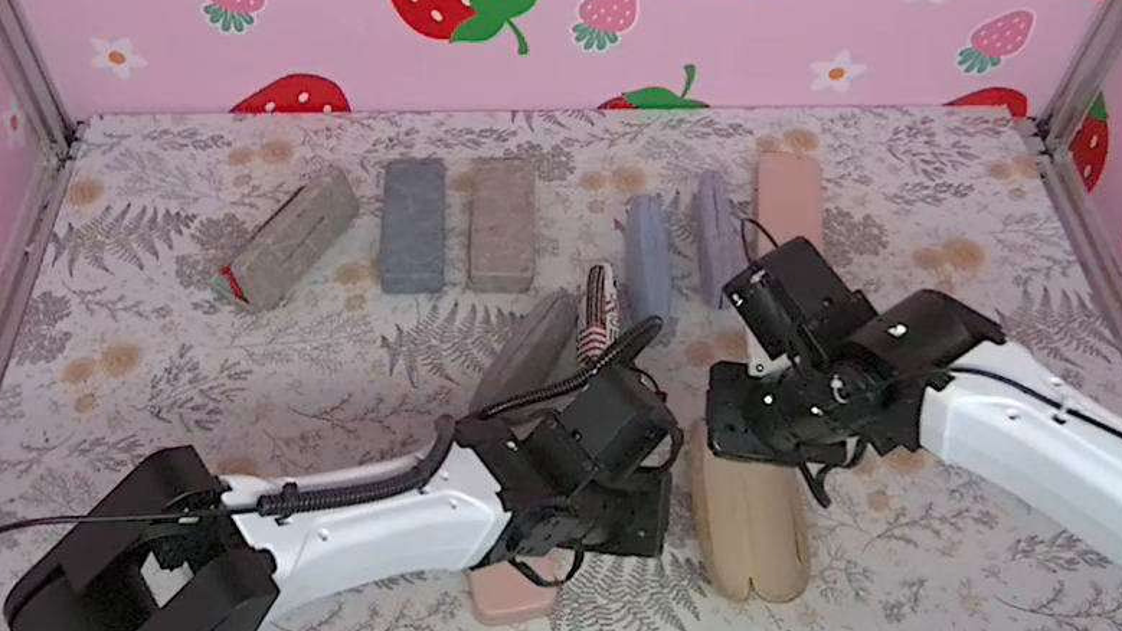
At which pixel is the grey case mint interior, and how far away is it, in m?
(500, 229), 1.105 m
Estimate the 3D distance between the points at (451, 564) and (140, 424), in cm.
50.1
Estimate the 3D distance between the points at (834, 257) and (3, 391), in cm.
85.3
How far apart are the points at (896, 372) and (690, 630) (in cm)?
40.1
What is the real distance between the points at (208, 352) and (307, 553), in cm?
58.9
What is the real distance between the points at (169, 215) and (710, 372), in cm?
66.1
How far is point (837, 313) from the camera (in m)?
0.654
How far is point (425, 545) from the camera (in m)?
0.573
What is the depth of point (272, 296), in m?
1.047
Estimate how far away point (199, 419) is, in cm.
100.0
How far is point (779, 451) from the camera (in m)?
0.745
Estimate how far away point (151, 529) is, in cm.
47.8
